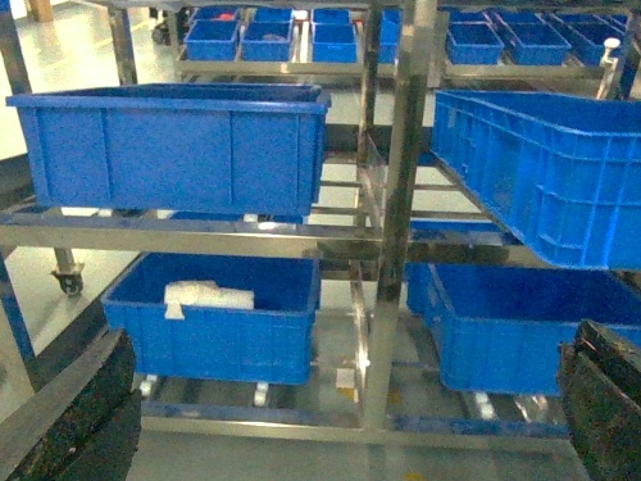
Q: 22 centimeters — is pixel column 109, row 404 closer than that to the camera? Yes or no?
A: Yes
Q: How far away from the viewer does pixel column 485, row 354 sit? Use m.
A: 1.029 meters
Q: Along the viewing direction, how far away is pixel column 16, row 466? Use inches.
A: 2.7 inches
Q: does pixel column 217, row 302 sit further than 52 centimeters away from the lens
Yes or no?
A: Yes
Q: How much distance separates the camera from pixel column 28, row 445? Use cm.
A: 7.1 centimeters
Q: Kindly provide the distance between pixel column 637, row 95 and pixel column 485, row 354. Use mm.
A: 842 millimeters
